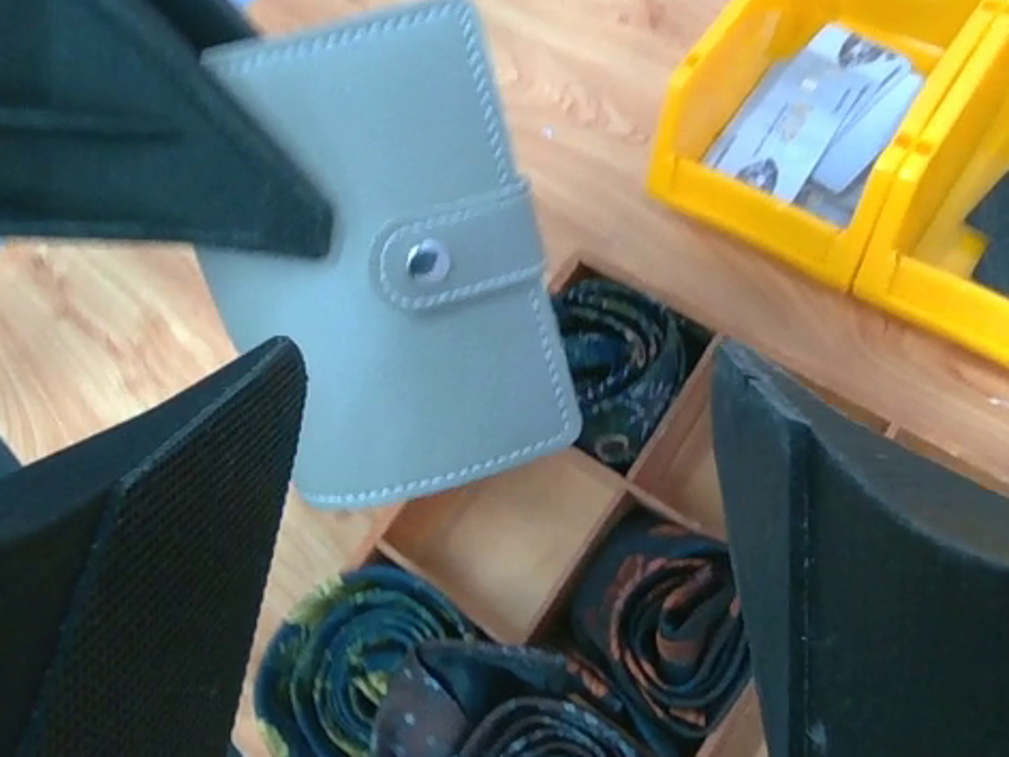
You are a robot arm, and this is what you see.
Does the strap at (490, 274) have a width below 0.4in? Yes or no?
no
camera frame: the location of the strap at (490, 274) relative to the round snap at (426, 261), as left/right, up/down, forward/back distances? I need it in inches. Count right and down and forward as positive.
[0.5, 0.1, 0.1]
